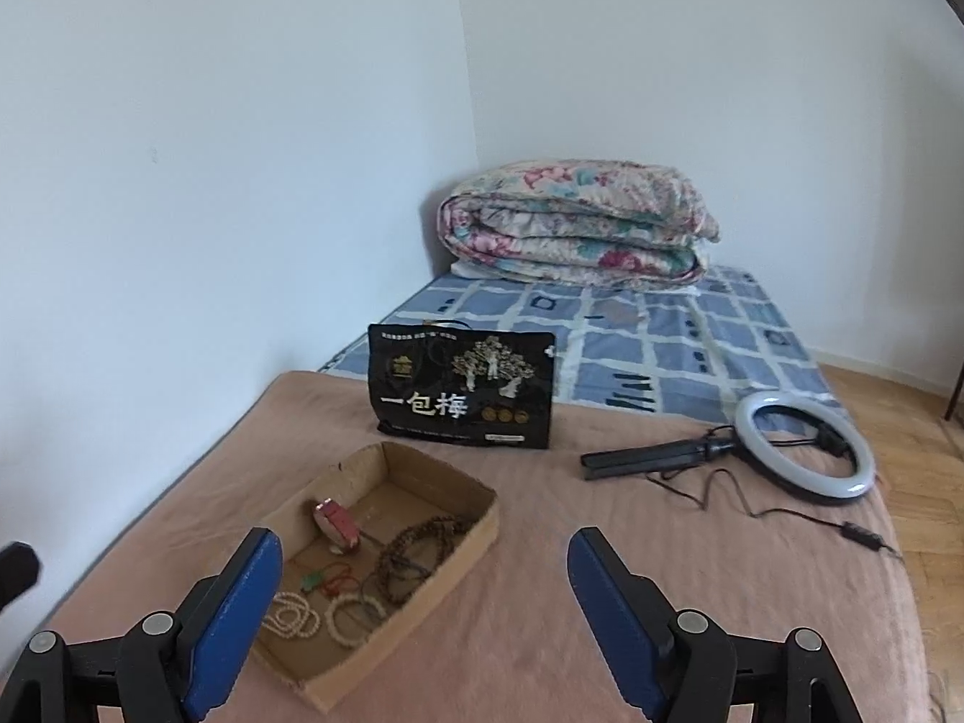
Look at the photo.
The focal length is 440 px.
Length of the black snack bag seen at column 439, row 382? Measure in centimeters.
Best guess, 23.0 centimeters.

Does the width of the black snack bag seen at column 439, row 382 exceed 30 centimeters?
no

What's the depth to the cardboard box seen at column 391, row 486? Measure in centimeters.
That's 51.1 centimeters.

